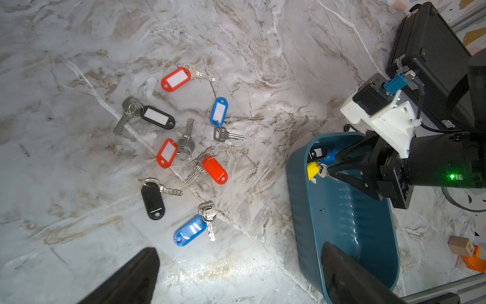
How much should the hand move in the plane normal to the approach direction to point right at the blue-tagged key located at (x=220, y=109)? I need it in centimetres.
It's 3.3 cm left and 2.9 cm up.

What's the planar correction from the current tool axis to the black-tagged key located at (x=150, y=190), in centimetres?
It's 12.1 cm left and 5.3 cm down.

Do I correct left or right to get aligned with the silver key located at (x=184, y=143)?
Left, I think.

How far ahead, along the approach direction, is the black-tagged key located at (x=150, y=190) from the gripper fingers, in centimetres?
Around 12.5 cm to go.

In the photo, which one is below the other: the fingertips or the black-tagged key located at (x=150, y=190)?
In the photo, the fingertips are below the black-tagged key located at (x=150, y=190).

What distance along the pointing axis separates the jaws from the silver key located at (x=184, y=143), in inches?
6.8 in ahead.

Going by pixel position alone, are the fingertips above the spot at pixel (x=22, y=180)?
No.

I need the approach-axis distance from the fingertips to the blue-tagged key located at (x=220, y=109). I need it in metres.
Looks like 0.220 m.

